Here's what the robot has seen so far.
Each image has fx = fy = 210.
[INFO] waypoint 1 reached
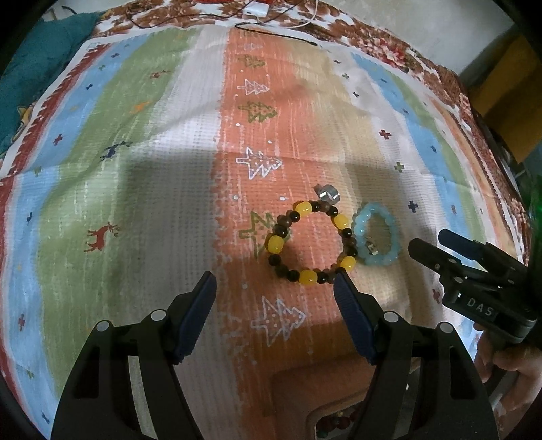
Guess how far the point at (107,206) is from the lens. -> 135 millimetres
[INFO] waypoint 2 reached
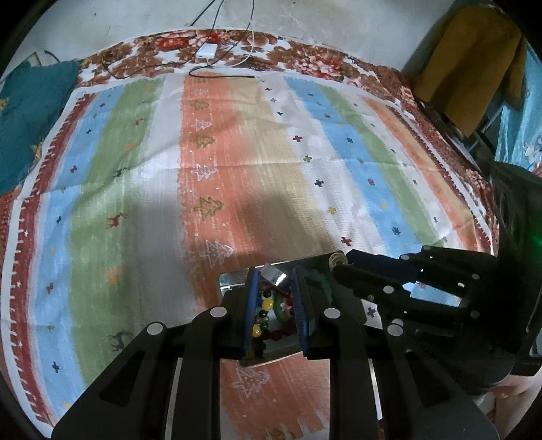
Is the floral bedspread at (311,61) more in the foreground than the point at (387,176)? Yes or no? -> No
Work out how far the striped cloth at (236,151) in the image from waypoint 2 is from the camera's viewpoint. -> 347 millimetres
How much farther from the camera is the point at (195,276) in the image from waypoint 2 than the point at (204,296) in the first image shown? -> 137 millimetres
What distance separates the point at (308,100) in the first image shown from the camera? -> 241 millimetres
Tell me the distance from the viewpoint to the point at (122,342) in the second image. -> 161 millimetres
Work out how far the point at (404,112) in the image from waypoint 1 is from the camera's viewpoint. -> 330 millimetres
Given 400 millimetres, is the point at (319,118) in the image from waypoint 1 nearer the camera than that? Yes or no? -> Yes
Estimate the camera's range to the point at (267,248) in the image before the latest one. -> 162 millimetres
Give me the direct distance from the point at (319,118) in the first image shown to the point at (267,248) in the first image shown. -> 177 millimetres
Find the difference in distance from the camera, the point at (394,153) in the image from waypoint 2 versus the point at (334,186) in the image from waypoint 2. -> 148 millimetres
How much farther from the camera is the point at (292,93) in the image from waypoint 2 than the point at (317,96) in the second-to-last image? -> 264 millimetres
